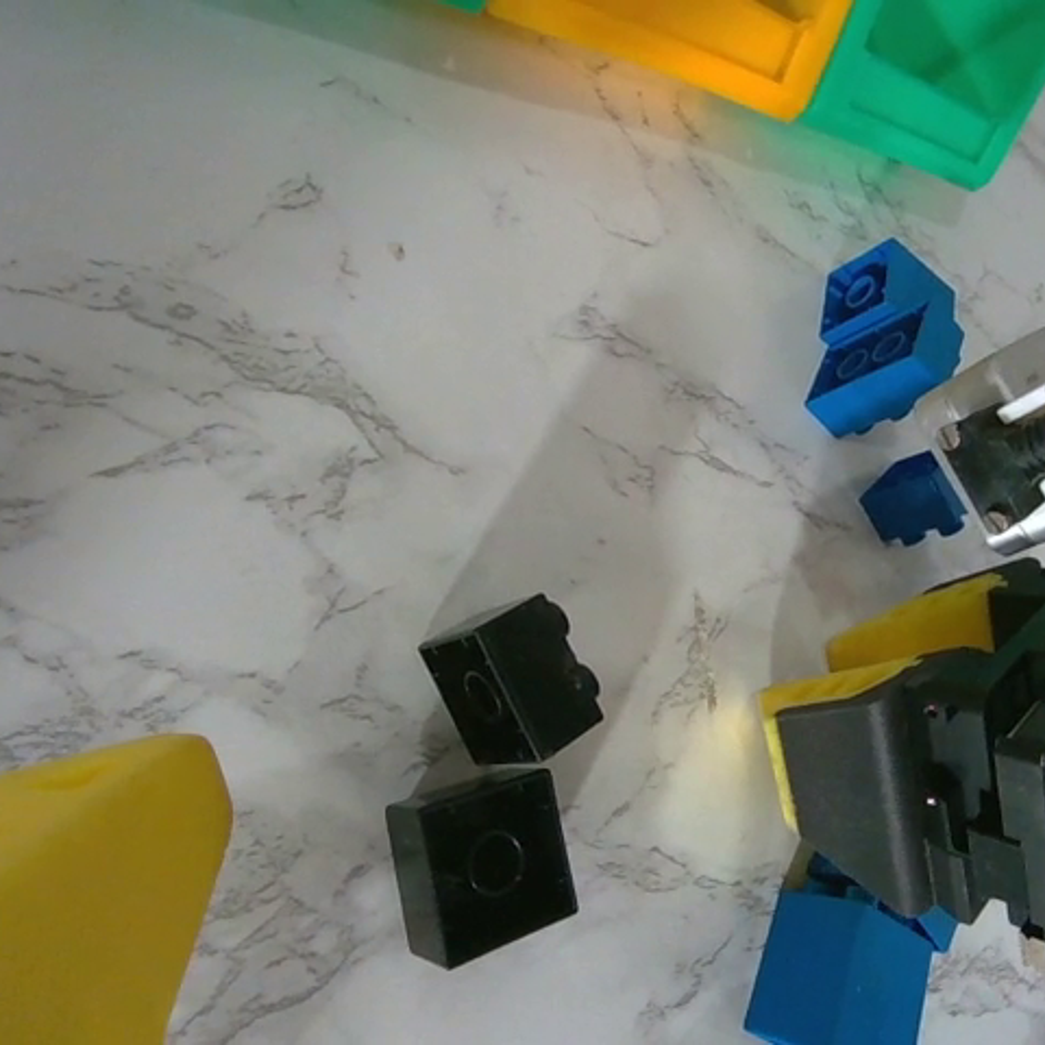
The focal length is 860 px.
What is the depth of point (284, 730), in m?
0.179
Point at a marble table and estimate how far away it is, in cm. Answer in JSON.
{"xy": [279, 327], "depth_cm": 19.9}
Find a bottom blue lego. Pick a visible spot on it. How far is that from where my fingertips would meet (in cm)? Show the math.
Where the fingertips would meet: pixel (652, 784), depth ≈ 9.5 cm
Bottom blue lego: pixel (841, 987), depth ≈ 21.7 cm
Ahead = object depth - fingertip depth = 21.7 - 9.5 = 12.2 cm
Right of the fingertips ≈ 5.0 cm
Down from the fingertips ≈ 9.1 cm
Straight-line distance = √(ahead² + right² + down²) = √(12.2² + 5.0² + 9.1²) = 16.0 cm
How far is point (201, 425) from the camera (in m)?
0.183
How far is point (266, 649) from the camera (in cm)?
18.1
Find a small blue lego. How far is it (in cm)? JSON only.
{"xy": [913, 497], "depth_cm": 29.7}
